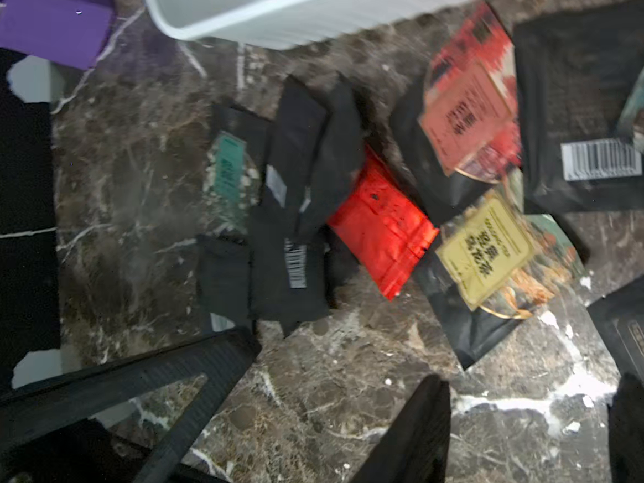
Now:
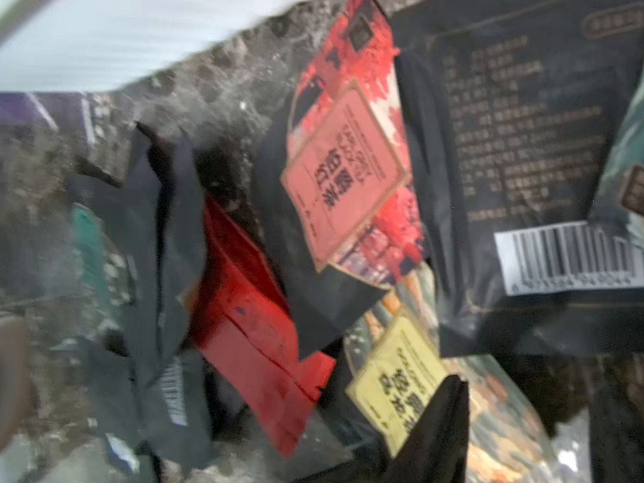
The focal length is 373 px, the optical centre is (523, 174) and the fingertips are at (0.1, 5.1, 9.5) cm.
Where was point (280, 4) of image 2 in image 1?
[435, 8]
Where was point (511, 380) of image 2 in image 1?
[558, 234]
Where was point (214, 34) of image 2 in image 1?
[377, 23]
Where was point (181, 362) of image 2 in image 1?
[307, 242]
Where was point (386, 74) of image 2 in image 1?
[500, 57]
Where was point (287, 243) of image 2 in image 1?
[416, 157]
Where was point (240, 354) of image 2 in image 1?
[367, 228]
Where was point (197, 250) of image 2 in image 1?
[358, 156]
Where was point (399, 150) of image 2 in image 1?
[508, 101]
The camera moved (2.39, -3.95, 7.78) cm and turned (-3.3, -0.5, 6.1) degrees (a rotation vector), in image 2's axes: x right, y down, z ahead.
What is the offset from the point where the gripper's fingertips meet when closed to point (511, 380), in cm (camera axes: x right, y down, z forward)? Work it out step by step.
Same point in image 1: (558, 234)
Lens distortion: small
Without the rotation = (558, 234) rotated by (3.3, 0.5, -6.1) degrees = (566, 208)
Shift in y = 208 - 380 = -172 px
Pixels from centre = 208 - 174 = 34 px
Depth = (focal length * move down - pixels from centre * move ahead) / shift = (373 * (-3.95) - 34 * 7.78) / (-172) = (-1473.35 - 264.52) / (-172) = -1737.87 / (-172) = 10.1 cm
Right of the camera: about -0.3 cm
Down from the camera: about 5.2 cm
Offset = (right, down, depth) - fingertips = (-0.3, 5.2, 10.1) - (0.1, 5.1, 9.5) = (-0.4, 0.1, 0.6) cm
Between the fingers? yes
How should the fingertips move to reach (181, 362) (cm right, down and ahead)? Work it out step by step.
Same point in image 1: (307, 242)
Lens distortion: small
Without the rotation = (307, 242) rotated by (3.3, 0.5, -6.1) degrees = (321, 242)
Shift in x = 321 - 181 = 140 px
Pixels from centre = 321 - 523 = -202 px
Depth = (focal length * move right - pixels from centre * move ahead) / shift = (373 * 2.39 - (-202) * 7.78) / 140 = (891.47 - (-1571.56)) / 140 = 2463.03 / 140 = 17.6 cm
Right of the camera: about -16.3 cm
Down from the camera: about 8.3 cm
Offset = (right, down, depth) - fingertips = (-16.3, 8.3, 17.6) - (0.1, 5.1, 9.5) = (-16.4, 3.2, 8.1) cm
Between the fingers? no
